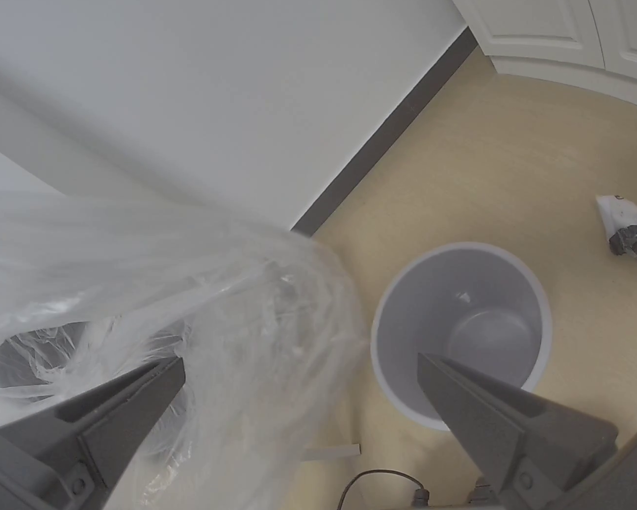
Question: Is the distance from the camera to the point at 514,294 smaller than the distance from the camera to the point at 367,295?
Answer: Yes.

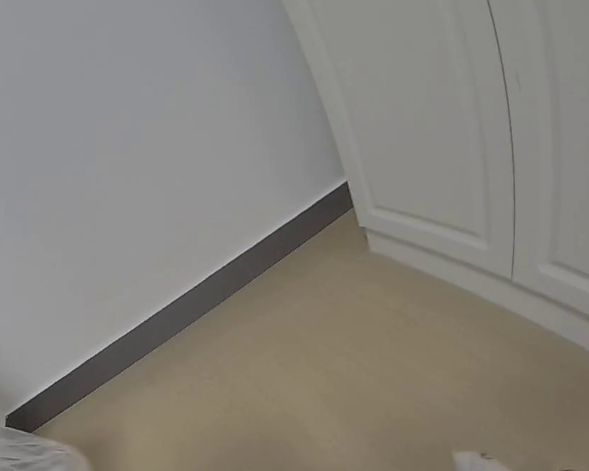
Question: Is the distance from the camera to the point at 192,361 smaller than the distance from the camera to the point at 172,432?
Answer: No.

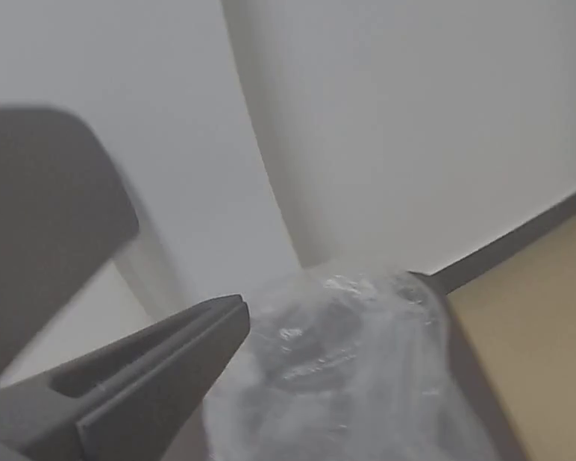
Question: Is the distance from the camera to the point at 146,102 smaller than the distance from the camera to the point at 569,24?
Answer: Yes.

